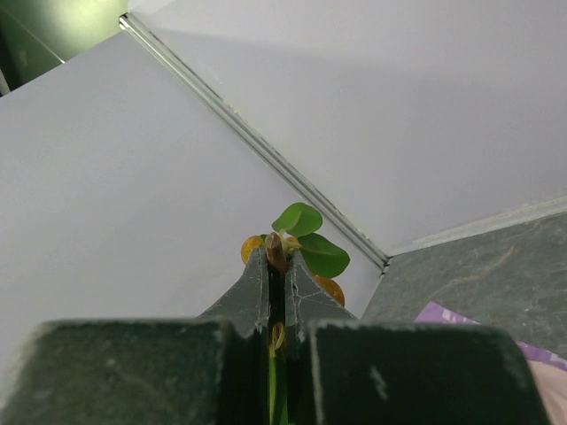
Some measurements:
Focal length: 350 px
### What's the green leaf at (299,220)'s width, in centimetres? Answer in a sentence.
The green leaf at (299,220) has a width of 1.7 centimetres.

